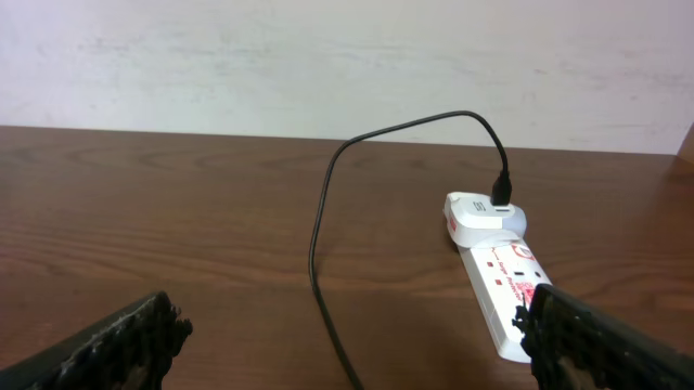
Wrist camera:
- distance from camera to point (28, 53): 0.563 metres
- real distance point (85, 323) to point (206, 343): 0.107 metres
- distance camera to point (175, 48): 0.553 metres
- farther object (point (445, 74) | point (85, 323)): point (445, 74)
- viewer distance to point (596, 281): 0.340 metres
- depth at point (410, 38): 0.541 metres
